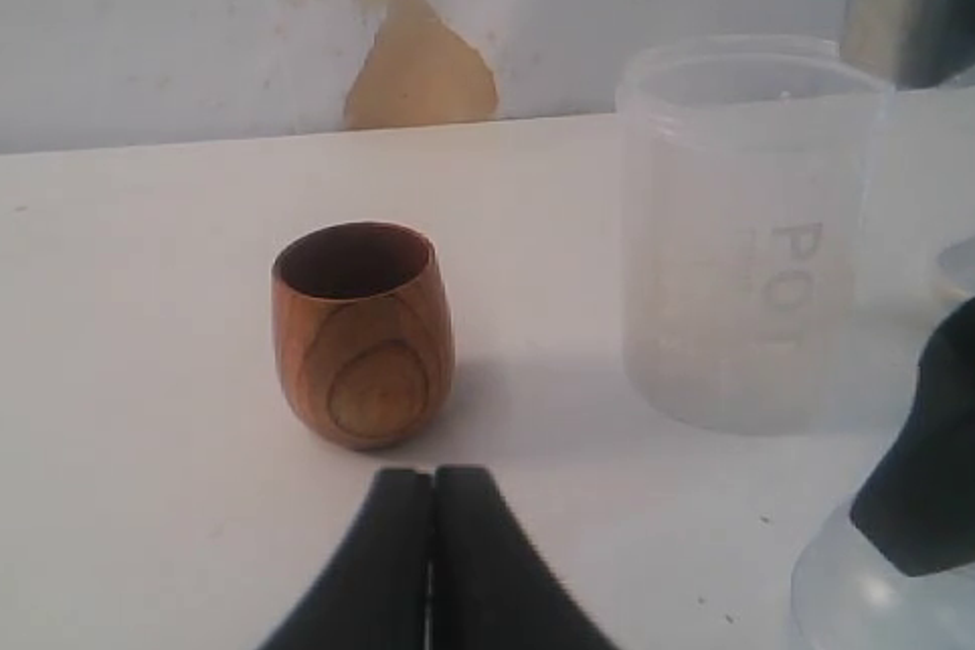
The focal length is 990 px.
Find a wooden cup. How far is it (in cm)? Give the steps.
Position in the image: (361, 333)
Endpoints: (349, 223), (377, 450)
Apparent span = √((377 - 349)² + (450 - 223)²) = 229 px
Actual span ≈ 9.4 cm
Depth = focal length · actual span / apparent span = 990 · 9.4 / 229 = 40.6 cm
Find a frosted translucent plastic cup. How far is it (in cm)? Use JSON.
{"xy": [753, 231], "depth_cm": 35.9}
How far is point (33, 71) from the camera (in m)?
0.712
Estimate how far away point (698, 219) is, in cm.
36.4
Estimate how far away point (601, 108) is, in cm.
73.7
